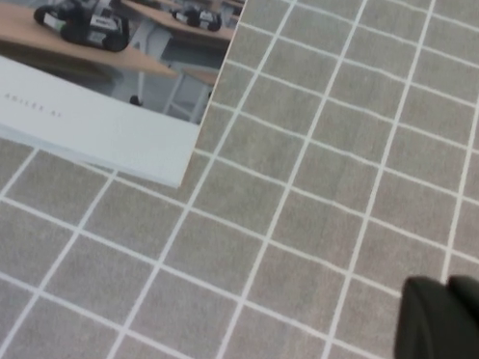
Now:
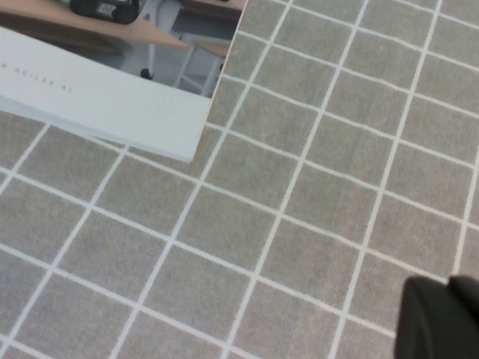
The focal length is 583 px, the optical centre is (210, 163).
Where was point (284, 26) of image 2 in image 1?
[272, 56]
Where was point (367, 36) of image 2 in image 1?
[352, 67]
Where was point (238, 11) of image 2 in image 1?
[227, 41]
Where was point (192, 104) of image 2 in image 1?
[180, 130]
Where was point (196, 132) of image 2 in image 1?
[184, 158]
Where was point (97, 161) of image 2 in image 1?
[86, 186]
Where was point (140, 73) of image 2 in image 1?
[129, 100]
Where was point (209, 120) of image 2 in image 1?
[197, 146]
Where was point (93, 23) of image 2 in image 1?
[83, 51]
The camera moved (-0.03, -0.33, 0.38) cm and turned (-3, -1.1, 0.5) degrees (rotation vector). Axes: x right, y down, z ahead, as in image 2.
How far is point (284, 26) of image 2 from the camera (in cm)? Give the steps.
Same point in image 1: (272, 56)
Lens distortion: small
With the camera's turn undone = (272, 56) rotated by (3, 1.1, -0.5) degrees = (283, 23)
Disparity in y = 23 - 26 = -3 px, too small to triangulate
Estimated depth ≈ 39.2 cm
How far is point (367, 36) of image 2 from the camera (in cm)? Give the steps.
Same point in image 1: (352, 67)
Lens distortion: small
With the camera's turn undone = (352, 67) rotated by (3, 1.1, -0.5) degrees = (364, 33)
Disparity in x = 364 - 367 = -3 px, too small to triangulate
Estimated depth ≈ 39.3 cm
